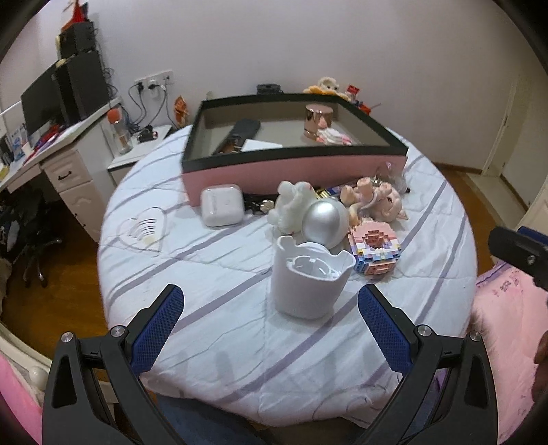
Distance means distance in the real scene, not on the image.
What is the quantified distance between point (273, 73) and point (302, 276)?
1219mm

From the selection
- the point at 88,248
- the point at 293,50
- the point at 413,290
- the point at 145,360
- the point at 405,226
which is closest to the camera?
the point at 145,360

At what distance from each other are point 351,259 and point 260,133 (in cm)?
28.6

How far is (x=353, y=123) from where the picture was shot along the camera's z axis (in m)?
0.333

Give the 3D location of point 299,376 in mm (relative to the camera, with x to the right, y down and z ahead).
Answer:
(21, 105, 119)

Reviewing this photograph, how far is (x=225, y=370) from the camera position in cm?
12.2

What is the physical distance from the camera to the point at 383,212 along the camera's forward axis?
195 mm

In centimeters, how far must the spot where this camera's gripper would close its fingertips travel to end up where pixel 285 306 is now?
2.9

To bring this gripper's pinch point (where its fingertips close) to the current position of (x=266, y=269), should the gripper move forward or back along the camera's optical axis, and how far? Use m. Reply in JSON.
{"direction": "forward", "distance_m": 0.047}

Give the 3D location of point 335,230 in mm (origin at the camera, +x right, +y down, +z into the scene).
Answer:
(55, 4, 168)

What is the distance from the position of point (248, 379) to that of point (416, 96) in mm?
1804

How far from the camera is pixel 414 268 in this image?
0.168 m

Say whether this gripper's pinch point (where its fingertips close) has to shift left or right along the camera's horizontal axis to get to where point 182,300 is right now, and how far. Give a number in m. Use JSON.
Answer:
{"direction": "left", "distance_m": 0.048}

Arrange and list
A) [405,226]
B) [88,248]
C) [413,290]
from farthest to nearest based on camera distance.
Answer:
[88,248], [405,226], [413,290]

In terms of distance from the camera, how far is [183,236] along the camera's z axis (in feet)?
0.653

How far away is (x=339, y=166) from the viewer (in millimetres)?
225

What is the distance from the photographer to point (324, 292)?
0.415 ft

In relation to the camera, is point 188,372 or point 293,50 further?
point 293,50

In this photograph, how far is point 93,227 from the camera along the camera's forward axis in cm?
92.1

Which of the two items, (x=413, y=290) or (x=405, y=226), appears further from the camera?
(x=405, y=226)

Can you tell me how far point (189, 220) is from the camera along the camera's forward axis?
0.213 metres

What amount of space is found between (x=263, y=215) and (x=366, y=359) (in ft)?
0.549

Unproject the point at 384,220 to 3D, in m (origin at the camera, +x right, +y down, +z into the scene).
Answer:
(0.121, -0.005, 0.199)

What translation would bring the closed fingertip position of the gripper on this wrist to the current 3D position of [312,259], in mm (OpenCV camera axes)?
(29, -12, 8)

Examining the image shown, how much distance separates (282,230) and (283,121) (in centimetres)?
27.8

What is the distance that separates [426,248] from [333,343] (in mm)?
149

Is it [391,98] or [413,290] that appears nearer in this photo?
[413,290]
